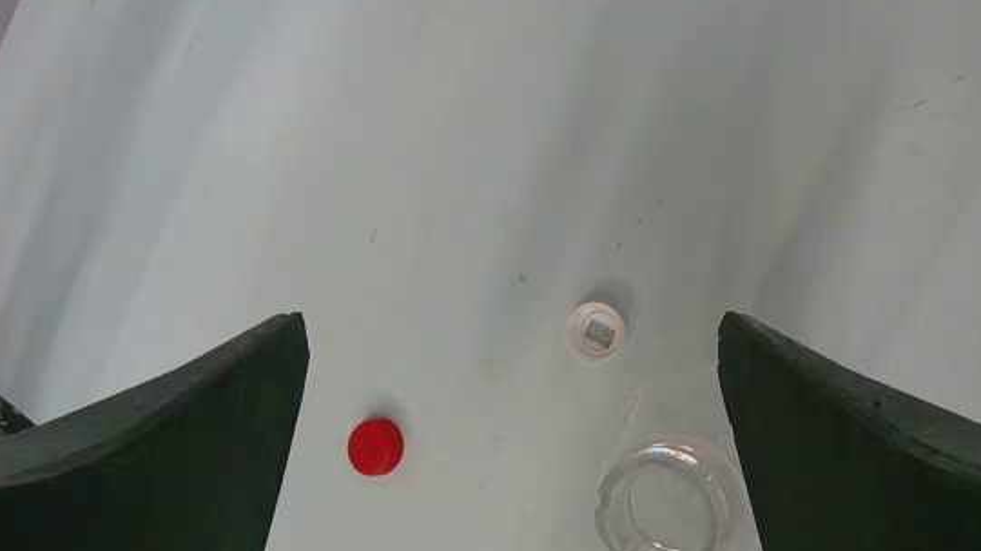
Suppose the image is rotated 180 degrees. Which of the red cap near (376,444) or the white cap near (597,328) would end up nearer the bottom edge?
Answer:
the white cap
If the red cap near (376,444) were in the middle of the frame, which direction, left or right, would the camera turn to put the white cap near (597,328) there instead?
Answer:
right
Is it accurate to tell a viewer of this photo that the white cap near (597,328) sits on the right side of the red cap near (376,444)?
Answer:
yes
